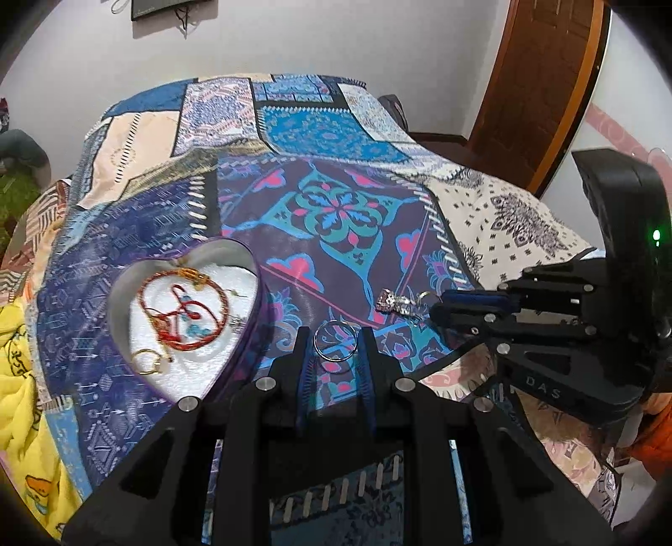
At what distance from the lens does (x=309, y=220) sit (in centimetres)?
18.7

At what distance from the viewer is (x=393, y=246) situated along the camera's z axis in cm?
19.7

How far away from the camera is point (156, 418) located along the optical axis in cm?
10.0

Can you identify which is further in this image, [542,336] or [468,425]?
[542,336]

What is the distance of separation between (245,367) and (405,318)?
0.113m

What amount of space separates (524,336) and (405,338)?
0.081 m

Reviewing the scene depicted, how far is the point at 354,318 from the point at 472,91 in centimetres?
221.8

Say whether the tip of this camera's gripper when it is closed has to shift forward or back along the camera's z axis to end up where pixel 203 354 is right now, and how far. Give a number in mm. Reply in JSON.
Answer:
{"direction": "back", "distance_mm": 25}

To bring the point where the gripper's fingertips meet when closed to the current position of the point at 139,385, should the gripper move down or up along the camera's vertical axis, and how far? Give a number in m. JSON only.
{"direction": "down", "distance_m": 0.033}

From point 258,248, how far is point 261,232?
12mm

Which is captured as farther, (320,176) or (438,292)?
(320,176)

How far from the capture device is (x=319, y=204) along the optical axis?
20.0cm

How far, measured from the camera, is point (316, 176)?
22.4 centimetres

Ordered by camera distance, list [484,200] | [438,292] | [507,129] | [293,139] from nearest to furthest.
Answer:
[438,292]
[484,200]
[293,139]
[507,129]

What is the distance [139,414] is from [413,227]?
0.242 metres

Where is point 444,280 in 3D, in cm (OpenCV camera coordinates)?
(9.0, 0.8, 20.3)

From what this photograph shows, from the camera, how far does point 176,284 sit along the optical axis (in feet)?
0.430

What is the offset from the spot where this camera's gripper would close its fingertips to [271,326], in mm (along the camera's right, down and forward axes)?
(-41, 0, 24)

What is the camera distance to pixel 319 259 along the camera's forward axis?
17.7cm

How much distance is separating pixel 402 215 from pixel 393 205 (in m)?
0.012

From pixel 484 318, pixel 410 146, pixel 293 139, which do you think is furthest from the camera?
pixel 410 146

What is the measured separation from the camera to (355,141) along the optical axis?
45.8 centimetres

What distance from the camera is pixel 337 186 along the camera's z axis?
225 mm

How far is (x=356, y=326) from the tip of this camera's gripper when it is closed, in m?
0.038

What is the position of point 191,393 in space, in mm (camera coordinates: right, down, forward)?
(-64, 54, 91)

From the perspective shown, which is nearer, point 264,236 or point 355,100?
point 264,236

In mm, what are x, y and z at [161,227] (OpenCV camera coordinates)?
(-139, -34, 168)
